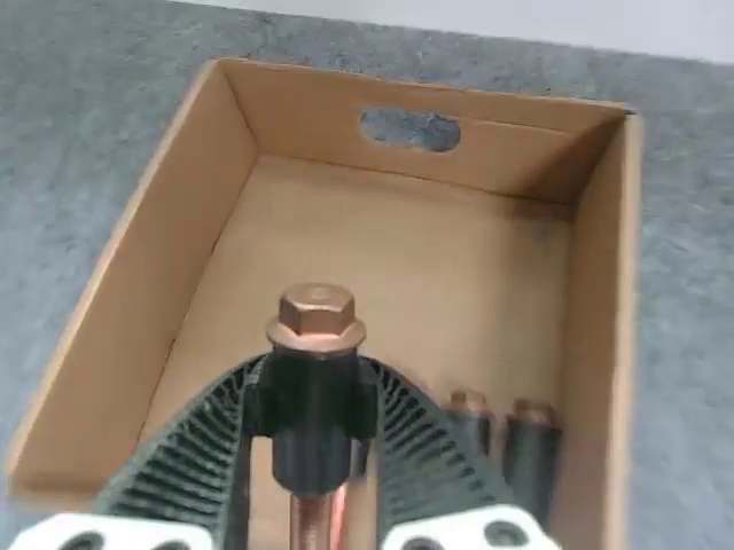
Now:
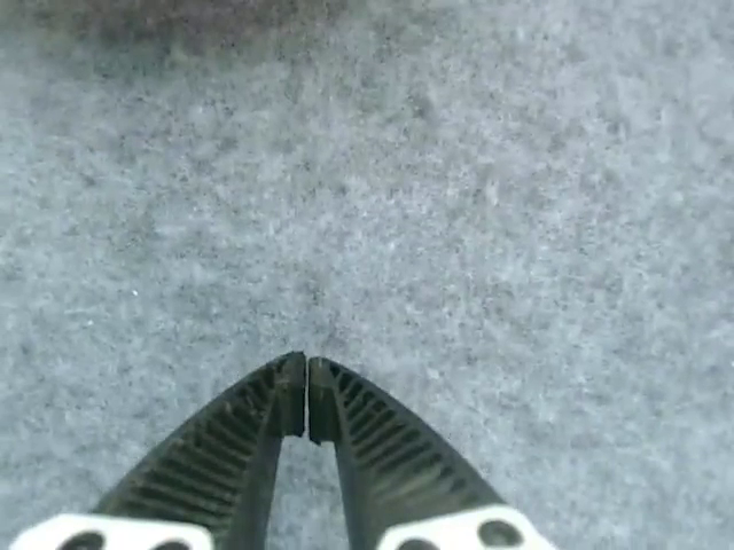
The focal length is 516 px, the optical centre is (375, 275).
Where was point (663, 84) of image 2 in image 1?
out of view
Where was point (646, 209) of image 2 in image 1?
out of view
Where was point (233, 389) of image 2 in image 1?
on the gripper
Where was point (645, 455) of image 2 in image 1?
out of view
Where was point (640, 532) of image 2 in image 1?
out of view
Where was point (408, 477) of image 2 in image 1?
on the gripper
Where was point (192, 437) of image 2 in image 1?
on the gripper
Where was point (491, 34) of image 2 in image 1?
out of view
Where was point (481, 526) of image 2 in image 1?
on the gripper
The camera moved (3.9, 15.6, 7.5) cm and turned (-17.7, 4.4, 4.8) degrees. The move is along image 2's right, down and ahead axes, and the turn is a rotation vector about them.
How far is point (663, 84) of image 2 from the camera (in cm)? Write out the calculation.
Same point in image 1: out of view, so can't triangulate
Depth ≈ 14.5 cm
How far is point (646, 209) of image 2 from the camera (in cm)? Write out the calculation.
Same point in image 1: out of view, so can't triangulate
Depth ≈ 14.0 cm
